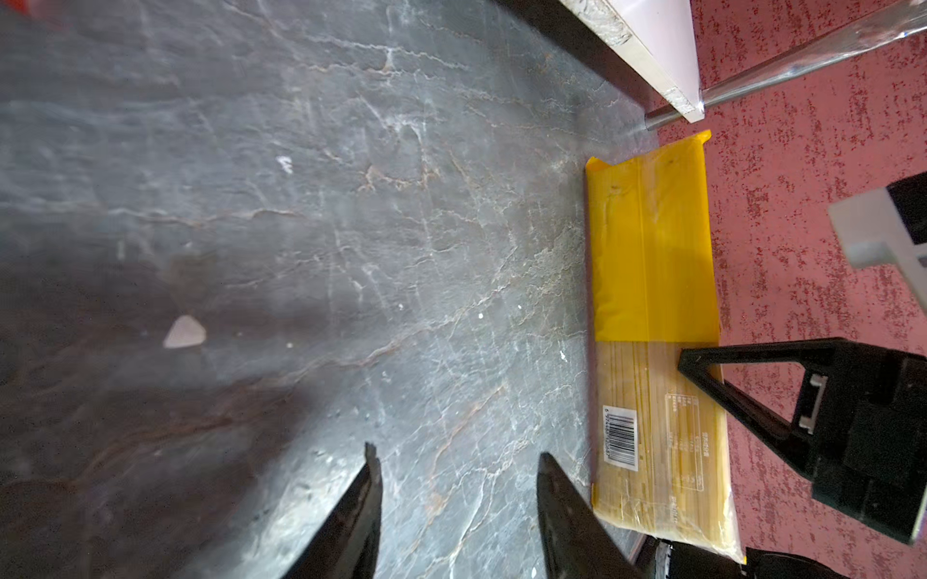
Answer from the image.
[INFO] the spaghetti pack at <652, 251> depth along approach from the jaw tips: 170 millimetres.
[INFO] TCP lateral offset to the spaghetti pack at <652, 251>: Right 150 millimetres.
